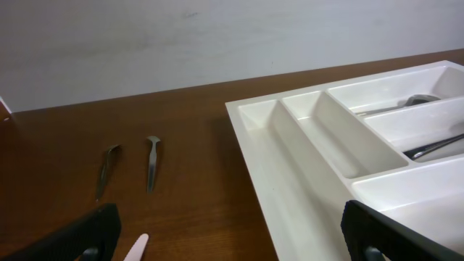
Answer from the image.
1. Would the test x > width / 2 evaluate to true for the tray at column 326, row 159?
A. yes
B. no
A
2. To group a napkin with the metal utensil at column 152, row 163, which side of the photo, left or right, should it be placed on?
A. right
B. left
B
